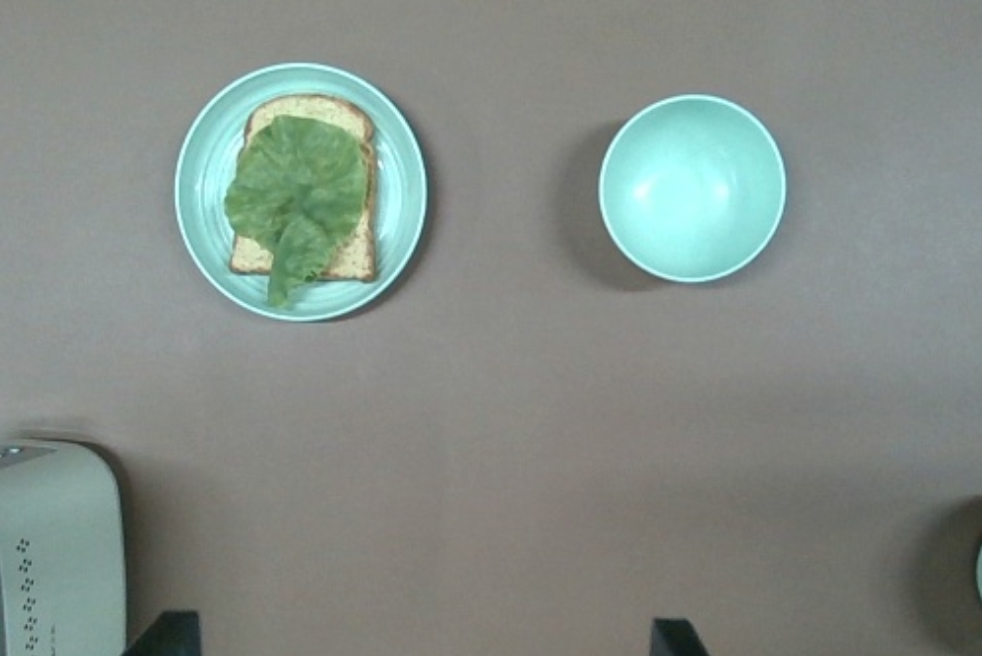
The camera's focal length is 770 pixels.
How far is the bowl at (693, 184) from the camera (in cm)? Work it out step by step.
Physical size ≈ 13.4 cm
Edge pixels: (683, 280), (701, 96)
Size in the image = √((701 − 683)² + (280 − 96)²) = 185 px
Depth = focal length × physical size ÷ size in the image = 770 × 13.4 ÷ 185 = 55.8 cm
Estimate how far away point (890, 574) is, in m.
0.62
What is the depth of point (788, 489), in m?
0.62
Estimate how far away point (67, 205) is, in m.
0.63
